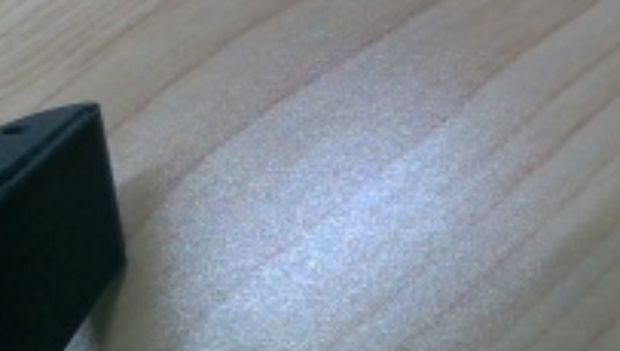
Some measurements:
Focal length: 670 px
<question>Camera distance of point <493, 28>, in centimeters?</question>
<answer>10.7 cm</answer>
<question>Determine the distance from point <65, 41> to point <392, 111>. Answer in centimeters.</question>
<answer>5.5 cm</answer>
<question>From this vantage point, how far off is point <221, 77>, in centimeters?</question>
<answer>10.9 cm</answer>
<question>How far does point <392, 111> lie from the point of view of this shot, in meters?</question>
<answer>0.103 m</answer>
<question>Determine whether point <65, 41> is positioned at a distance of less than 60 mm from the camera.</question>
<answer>nope</answer>
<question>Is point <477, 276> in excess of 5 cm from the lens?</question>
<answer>yep</answer>
